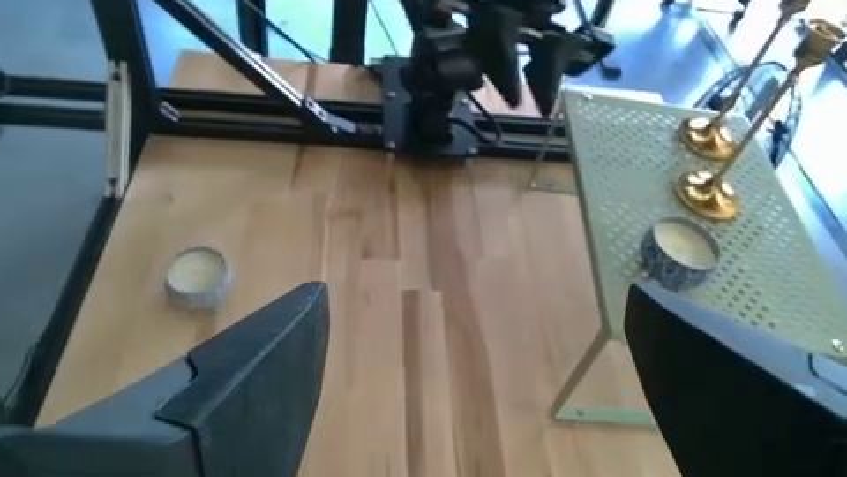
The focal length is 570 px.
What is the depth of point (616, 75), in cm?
264.9
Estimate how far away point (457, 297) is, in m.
0.640
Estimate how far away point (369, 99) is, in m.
0.846
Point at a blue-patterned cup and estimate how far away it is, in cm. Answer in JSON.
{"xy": [680, 249], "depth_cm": 48.5}
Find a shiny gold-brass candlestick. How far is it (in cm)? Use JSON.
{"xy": [708, 195], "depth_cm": 56.8}
